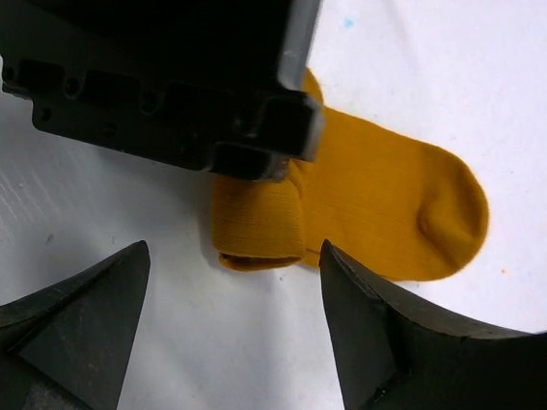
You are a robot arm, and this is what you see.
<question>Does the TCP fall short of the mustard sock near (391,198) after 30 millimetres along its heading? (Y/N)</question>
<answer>Y</answer>
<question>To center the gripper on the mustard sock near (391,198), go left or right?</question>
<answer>right</answer>
